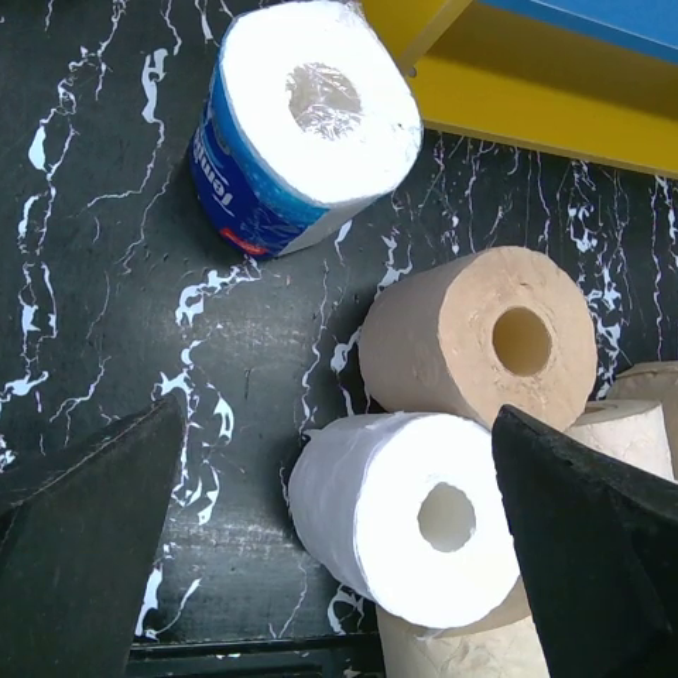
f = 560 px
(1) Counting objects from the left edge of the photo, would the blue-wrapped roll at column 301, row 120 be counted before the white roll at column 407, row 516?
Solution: yes
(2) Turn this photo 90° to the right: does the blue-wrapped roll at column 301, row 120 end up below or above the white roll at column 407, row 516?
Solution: above
